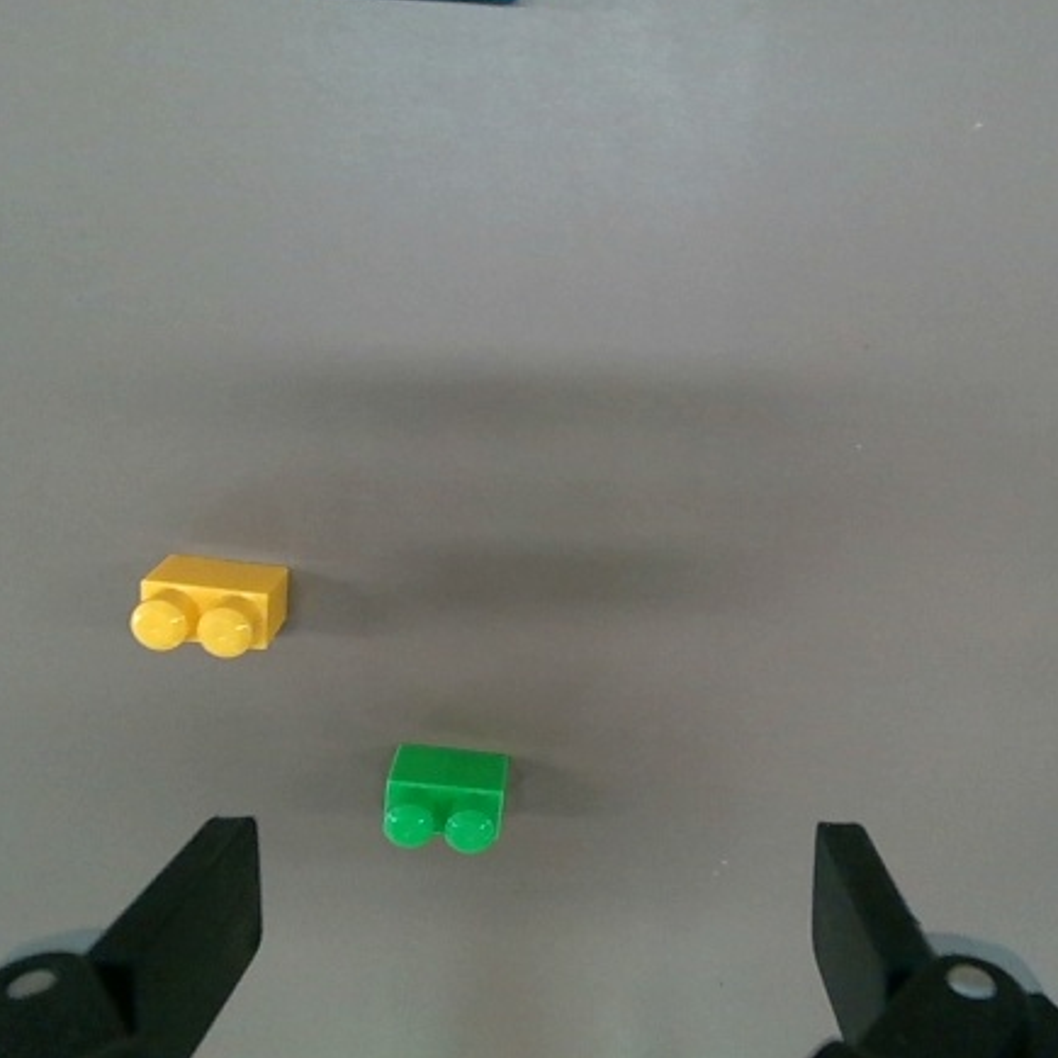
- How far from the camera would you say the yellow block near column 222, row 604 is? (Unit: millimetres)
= 466
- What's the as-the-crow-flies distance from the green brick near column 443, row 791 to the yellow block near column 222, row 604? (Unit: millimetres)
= 152
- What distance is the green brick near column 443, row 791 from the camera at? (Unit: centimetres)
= 50.4
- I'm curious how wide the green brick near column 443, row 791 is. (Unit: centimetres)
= 6.4
